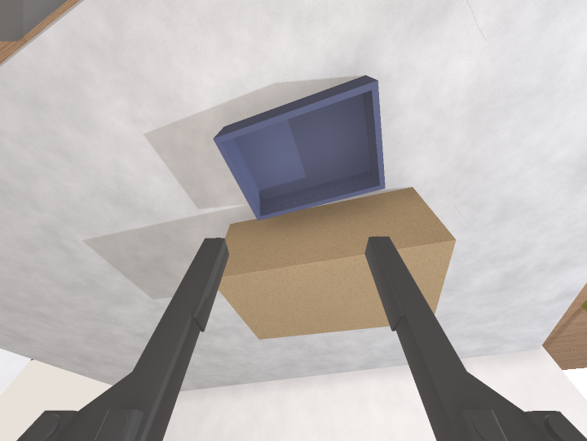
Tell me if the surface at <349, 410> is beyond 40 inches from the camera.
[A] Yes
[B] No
[B] No
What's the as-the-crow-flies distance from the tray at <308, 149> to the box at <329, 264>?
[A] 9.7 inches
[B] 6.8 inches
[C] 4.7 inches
[C] 4.7 inches
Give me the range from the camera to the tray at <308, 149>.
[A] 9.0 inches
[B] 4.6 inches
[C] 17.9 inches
[A] 9.0 inches
